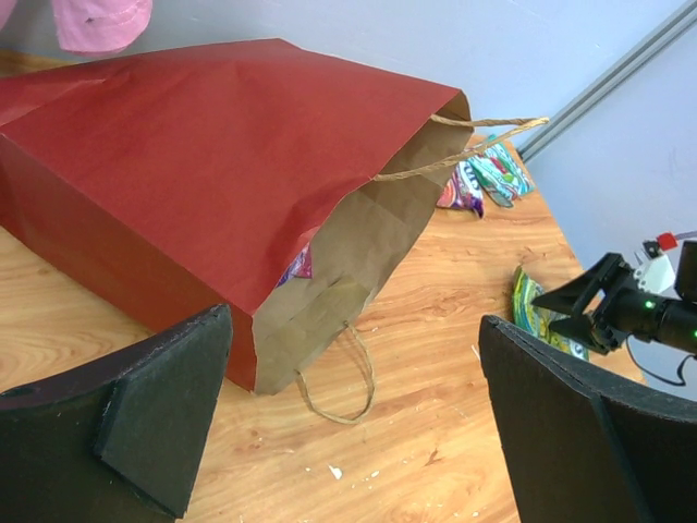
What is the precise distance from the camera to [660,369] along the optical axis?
2.454ft

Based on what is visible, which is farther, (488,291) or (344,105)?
(488,291)

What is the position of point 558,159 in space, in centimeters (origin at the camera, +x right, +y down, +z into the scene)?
(43.0, -22.4, 89.6)

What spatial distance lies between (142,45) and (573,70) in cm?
70.1

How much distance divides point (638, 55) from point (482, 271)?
19.97 inches

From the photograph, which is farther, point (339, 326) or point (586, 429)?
point (339, 326)

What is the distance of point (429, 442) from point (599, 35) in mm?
700

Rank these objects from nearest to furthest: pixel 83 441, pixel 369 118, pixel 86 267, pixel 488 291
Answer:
pixel 83 441, pixel 369 118, pixel 86 267, pixel 488 291

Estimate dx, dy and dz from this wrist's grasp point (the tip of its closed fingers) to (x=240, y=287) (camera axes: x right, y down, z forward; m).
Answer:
(-0.061, -0.007, 0.077)

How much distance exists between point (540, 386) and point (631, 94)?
2.934 ft

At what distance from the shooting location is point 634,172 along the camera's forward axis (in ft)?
2.556

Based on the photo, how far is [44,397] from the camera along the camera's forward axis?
68mm

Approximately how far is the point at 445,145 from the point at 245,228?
23.9 cm

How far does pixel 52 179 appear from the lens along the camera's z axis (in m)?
0.257

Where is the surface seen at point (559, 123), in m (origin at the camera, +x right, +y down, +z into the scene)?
(0.423, -0.294, 0.874)

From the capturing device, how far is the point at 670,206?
29.01 inches

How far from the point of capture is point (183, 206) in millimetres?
254

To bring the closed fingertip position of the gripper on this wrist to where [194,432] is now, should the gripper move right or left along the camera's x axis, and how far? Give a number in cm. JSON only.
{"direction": "left", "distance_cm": 4.4}

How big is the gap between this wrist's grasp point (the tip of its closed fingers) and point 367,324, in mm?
343

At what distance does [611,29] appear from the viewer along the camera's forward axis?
2.277ft

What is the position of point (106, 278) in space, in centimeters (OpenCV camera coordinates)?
(-18.4, 1.0, 31.1)

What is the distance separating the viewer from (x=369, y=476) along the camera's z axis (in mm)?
402

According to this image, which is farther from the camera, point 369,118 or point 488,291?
point 488,291

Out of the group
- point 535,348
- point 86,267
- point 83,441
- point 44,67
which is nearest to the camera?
point 83,441

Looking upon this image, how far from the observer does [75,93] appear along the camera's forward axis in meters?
0.284

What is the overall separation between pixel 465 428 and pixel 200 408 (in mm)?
429

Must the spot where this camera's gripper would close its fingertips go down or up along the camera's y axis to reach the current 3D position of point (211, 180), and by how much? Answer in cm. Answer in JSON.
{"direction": "up", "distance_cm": 7.1}
